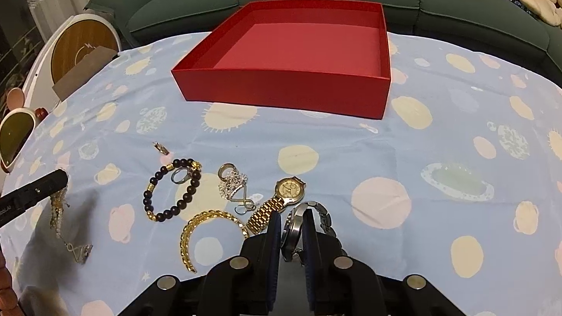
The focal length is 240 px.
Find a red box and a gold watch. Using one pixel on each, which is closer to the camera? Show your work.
Red box: pixel (302, 54), depth ≈ 32.0 cm
Gold watch: pixel (289, 189), depth ≈ 18.7 cm
Comparison: 18.7 < 32.0
Answer: gold watch
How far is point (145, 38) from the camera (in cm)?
101.1
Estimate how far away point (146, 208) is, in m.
0.191
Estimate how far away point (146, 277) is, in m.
0.152
